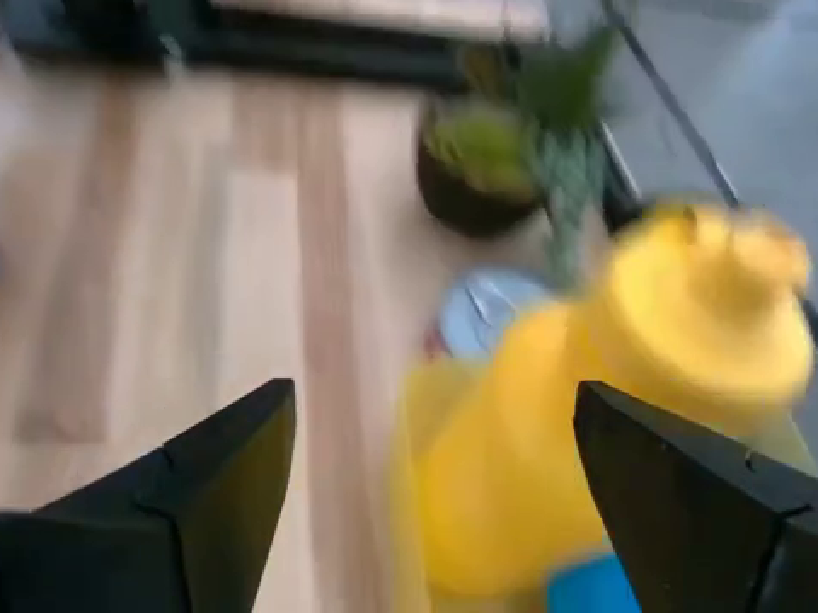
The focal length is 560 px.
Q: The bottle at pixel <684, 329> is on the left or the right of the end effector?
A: Right.
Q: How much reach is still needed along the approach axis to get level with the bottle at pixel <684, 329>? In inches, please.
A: ~0.6 in.
